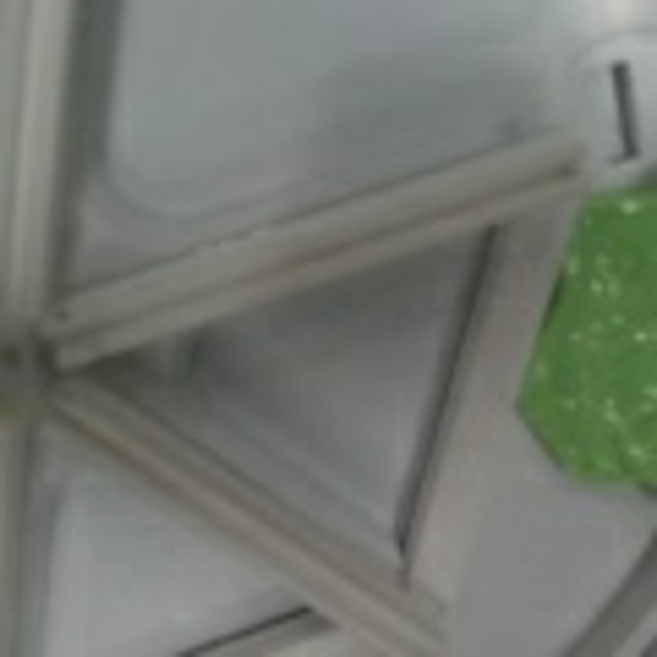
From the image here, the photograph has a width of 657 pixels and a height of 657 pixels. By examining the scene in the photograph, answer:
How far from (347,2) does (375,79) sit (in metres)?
0.012

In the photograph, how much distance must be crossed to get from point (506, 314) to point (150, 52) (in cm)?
7.1

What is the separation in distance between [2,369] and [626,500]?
0.118m

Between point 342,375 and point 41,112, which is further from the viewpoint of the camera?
point 342,375

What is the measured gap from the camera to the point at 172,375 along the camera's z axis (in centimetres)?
14.1

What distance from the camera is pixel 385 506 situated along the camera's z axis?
0.528 ft

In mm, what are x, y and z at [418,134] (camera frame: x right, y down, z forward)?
(11, -36, 137)

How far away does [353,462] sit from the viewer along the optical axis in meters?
0.158

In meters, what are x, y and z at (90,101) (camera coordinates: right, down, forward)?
(-0.040, -0.039, 0.128)

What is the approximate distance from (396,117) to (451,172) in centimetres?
1.3

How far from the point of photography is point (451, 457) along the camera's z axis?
153mm

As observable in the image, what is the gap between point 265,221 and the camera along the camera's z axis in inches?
5.44

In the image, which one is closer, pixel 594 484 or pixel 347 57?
pixel 347 57

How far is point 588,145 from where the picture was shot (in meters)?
0.142

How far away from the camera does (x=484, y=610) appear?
0.172m

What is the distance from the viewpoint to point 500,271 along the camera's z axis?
14.0 centimetres

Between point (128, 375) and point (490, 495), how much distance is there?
74mm

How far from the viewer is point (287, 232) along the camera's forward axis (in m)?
0.133

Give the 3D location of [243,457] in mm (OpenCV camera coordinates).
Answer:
(-20, 19, 152)

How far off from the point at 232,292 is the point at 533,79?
0.198ft

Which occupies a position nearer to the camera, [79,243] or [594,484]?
[79,243]
